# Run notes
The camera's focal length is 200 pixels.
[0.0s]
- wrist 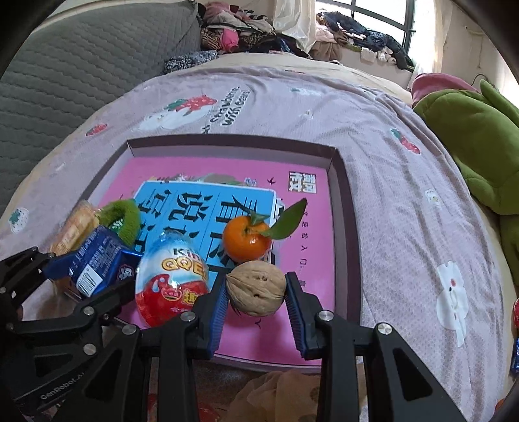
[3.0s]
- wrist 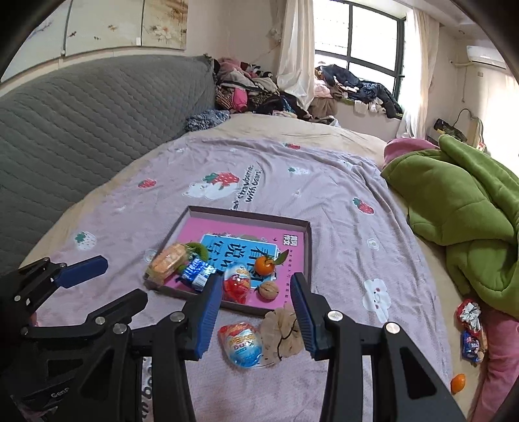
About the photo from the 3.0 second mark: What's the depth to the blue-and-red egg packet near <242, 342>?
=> 0.230 m.
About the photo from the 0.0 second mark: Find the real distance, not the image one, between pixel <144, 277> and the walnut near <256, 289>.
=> 0.067 m.
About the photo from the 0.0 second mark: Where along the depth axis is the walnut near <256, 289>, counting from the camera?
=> 0.100 m.
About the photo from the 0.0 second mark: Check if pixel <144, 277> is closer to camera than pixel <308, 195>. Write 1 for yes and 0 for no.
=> 1
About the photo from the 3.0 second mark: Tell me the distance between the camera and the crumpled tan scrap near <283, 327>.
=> 0.242 m.
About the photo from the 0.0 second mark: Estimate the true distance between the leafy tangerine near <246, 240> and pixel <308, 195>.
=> 0.096 m.
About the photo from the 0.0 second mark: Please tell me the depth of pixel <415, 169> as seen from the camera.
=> 0.239 m.
